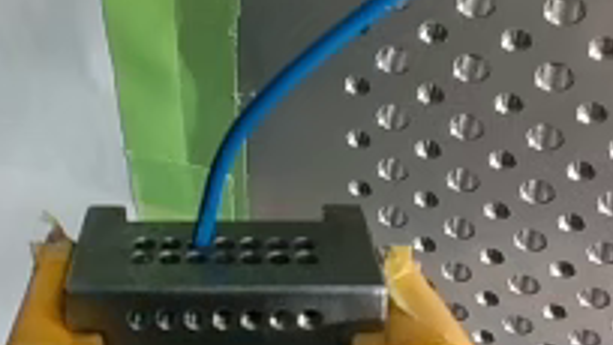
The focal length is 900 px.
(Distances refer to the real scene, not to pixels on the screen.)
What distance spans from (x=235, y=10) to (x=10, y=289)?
0.700 feet

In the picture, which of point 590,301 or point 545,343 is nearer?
point 590,301

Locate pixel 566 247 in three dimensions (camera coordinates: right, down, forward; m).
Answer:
(0.076, 0.022, 0.277)

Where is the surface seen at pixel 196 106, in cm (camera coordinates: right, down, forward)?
(-3.4, -2.1, 28.2)

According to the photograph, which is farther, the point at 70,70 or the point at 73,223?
the point at 73,223

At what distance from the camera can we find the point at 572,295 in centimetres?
29.0

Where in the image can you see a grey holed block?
(223, 250)

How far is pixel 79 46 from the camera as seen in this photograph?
28.1cm

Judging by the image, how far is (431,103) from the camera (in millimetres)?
254

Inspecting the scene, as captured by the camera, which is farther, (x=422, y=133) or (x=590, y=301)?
(x=590, y=301)

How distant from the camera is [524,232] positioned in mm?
280

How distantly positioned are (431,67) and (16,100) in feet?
0.49

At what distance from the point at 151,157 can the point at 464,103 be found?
0.11 m

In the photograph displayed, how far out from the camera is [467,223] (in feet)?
0.93

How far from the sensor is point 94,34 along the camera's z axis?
27.4 cm

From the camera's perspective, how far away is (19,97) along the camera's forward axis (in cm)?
31.0

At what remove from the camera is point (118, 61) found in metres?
0.28

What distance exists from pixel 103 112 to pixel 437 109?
0.369 ft
